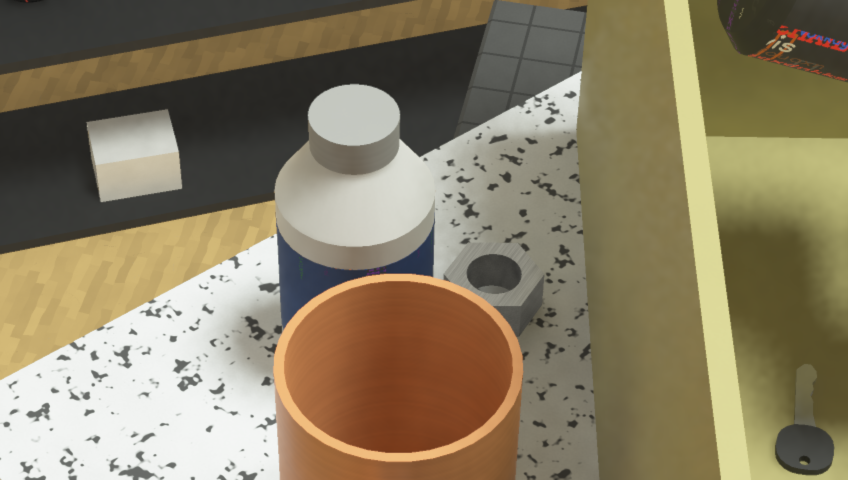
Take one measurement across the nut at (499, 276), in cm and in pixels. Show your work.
True size ~ 3.5 cm
Edges: (464, 248), (539, 308)
Size in the image = sqrt((539 - 464)**2 + (308 - 248)**2) = 96 px
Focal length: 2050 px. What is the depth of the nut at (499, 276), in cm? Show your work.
Distance from the camera = focal length * true size / size in the image = 2050 * 3.5 / 96 = 74.7 cm
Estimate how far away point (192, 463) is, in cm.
70.8
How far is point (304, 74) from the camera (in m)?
2.090
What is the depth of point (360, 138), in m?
0.662
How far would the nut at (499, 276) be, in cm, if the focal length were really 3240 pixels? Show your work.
Distance from the camera = focal length * true size / size in the image = 3240 * 3.5 / 96 = 118.1 cm
